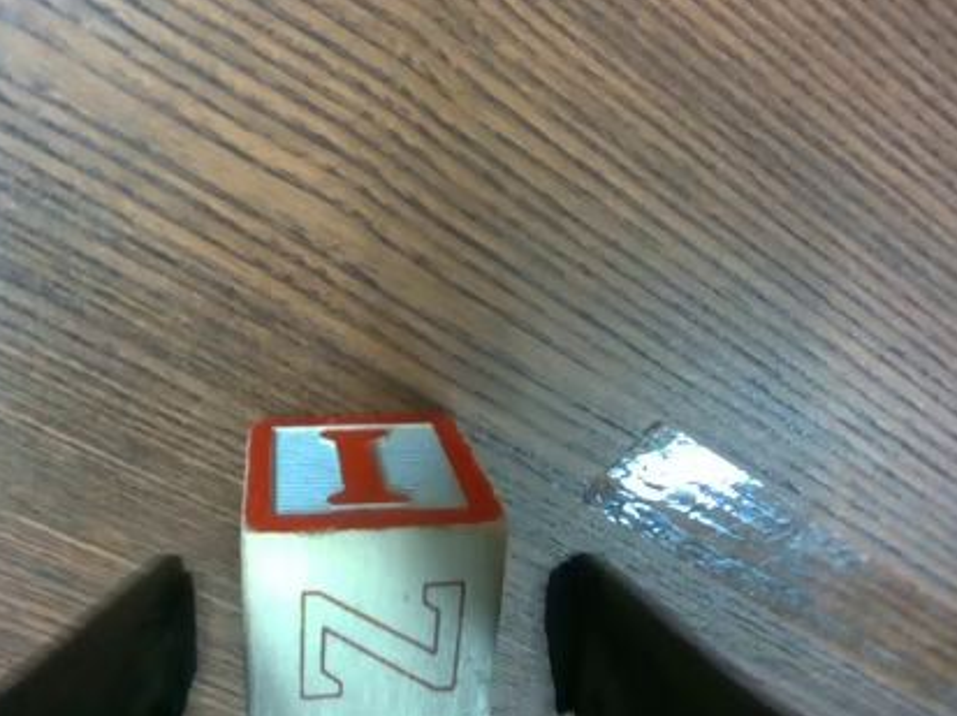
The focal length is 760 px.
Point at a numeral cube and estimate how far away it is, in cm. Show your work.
Position in the image: (374, 522)
Opposite edges: (244, 581), (502, 575)
Span in the image = √((502 − 244)² + (581 − 575)²) = 258 px
Real span ≈ 2.9 cm
Depth = focal length × real span / span in the image = 760 × 2.9 / 258 = 8.5 cm
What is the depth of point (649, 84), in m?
0.10
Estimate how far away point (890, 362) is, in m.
0.12
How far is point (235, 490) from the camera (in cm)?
11.1
